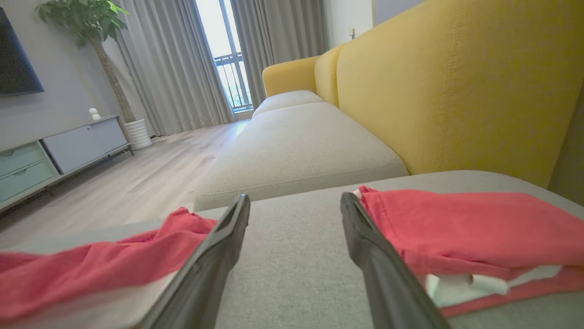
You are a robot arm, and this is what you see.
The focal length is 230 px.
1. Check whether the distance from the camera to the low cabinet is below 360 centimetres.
yes
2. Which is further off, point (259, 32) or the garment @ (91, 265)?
point (259, 32)
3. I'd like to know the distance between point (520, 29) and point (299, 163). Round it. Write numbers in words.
forty-nine centimetres
